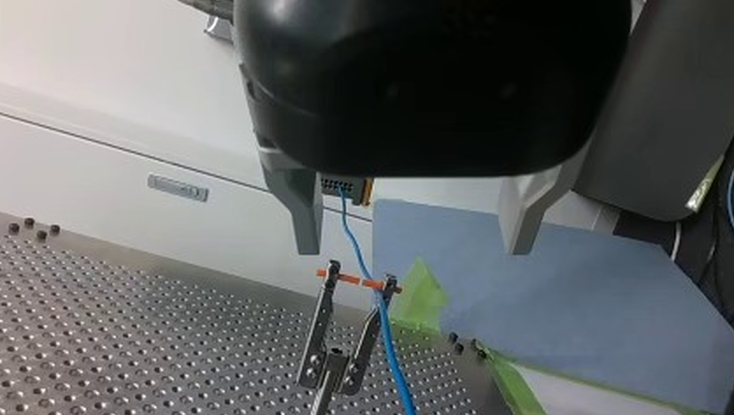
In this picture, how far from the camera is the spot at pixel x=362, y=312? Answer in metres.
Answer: approximately 0.676 metres
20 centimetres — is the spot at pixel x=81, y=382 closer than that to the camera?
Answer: nope
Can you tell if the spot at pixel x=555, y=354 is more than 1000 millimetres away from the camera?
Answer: nope
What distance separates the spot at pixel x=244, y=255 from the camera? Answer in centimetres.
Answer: approximately 112.4 centimetres
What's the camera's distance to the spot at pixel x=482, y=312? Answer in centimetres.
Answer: approximately 86.1 centimetres
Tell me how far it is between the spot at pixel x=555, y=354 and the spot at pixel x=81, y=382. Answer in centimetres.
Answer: approximately 64.7 centimetres
